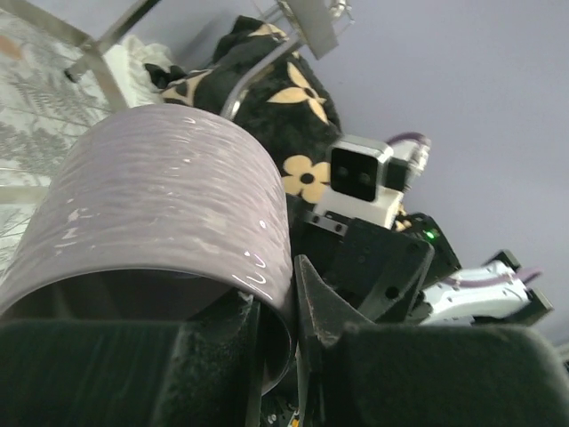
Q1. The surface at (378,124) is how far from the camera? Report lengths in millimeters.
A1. 840 mm.

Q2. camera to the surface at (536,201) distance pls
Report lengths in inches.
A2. 29.6 in from the camera.

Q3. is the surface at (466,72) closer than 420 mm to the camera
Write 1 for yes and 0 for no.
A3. 0

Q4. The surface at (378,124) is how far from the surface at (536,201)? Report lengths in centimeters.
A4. 38.8 cm or so.

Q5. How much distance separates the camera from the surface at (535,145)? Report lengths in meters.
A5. Roughly 0.742 m from the viewpoint.

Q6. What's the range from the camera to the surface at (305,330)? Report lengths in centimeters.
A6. 7.1 cm or so.

